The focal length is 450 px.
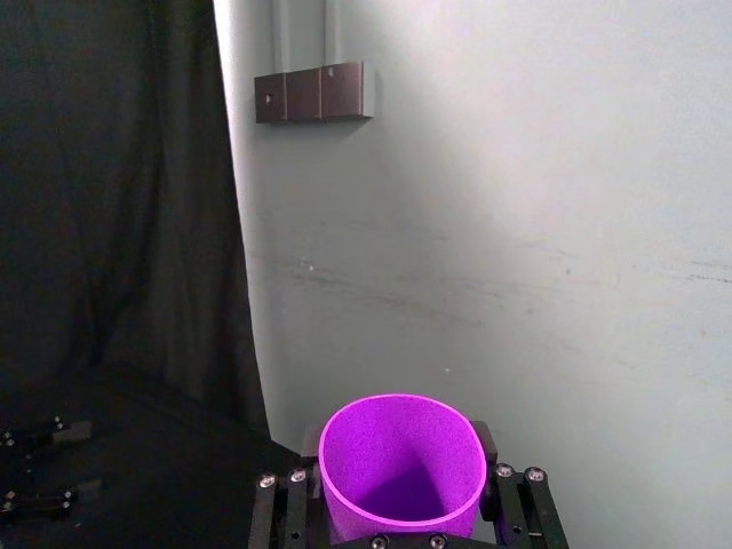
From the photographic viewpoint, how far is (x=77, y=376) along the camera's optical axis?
2.712 feet

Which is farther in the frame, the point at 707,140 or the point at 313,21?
the point at 313,21

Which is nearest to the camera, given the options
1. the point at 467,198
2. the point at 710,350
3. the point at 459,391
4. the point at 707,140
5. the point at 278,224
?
the point at 707,140

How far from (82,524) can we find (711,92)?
2.862 feet

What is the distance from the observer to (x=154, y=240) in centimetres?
91.6

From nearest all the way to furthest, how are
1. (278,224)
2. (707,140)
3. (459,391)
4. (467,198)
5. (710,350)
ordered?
(707,140), (710,350), (467,198), (459,391), (278,224)

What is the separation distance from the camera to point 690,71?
52.5 cm

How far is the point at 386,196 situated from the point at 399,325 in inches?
9.35

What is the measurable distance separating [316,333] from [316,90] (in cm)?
48.3

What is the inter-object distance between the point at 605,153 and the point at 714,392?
1.106 ft

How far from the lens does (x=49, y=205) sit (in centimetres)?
78.2

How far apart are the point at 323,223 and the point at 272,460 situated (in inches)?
18.06

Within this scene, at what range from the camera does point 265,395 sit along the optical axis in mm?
1114

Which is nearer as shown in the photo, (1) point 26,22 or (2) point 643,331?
(2) point 643,331

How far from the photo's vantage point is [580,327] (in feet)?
2.131

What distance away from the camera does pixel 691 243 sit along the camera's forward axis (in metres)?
0.554

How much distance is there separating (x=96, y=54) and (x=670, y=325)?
1.012 metres

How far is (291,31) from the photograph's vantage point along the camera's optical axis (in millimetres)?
851

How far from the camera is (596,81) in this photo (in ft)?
1.909

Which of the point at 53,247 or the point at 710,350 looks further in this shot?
the point at 53,247

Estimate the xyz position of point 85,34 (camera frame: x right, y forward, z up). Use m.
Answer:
(-0.488, 0.777, 0.420)

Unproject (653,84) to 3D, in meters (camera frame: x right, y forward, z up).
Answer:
(0.354, 0.547, 0.235)

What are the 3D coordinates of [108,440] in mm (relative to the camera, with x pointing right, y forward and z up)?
(-371, 643, -239)
